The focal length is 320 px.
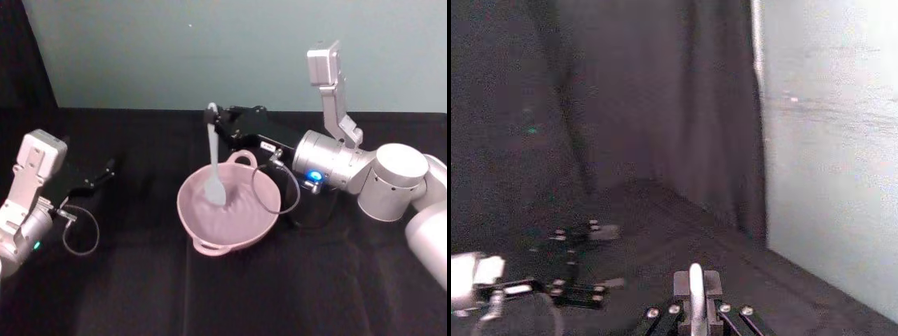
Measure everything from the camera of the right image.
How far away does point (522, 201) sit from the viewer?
76.0 cm

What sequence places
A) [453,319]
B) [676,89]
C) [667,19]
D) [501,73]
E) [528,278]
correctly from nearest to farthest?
1. [528,278]
2. [453,319]
3. [501,73]
4. [667,19]
5. [676,89]

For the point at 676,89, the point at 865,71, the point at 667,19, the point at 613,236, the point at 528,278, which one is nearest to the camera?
the point at 528,278

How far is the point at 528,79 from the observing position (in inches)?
27.02

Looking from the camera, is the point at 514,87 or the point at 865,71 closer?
the point at 865,71

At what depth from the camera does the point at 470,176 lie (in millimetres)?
696

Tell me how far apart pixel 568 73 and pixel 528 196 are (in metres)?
0.309

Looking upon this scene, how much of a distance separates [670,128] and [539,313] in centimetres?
53.6

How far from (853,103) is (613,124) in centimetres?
54.6

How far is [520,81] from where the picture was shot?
0.681 metres

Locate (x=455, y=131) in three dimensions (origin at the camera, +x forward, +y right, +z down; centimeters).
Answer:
(65.9, -46.2, -7.8)

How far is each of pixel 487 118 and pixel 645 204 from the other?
1.283 feet

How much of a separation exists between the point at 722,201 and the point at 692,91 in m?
0.331

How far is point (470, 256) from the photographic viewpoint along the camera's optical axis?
338mm

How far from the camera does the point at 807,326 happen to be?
1.214 feet

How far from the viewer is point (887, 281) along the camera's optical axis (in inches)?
26.75

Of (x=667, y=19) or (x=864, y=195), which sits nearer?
(x=864, y=195)

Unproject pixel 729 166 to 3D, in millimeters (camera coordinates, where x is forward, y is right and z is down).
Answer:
(885, 154, -5)

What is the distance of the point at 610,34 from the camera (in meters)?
0.728

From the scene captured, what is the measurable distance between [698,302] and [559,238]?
0.280 m

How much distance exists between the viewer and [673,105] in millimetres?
823

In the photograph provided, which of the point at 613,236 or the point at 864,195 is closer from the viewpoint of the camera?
the point at 613,236

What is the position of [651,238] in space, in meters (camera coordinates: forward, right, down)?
(0.592, -0.043, 0.130)
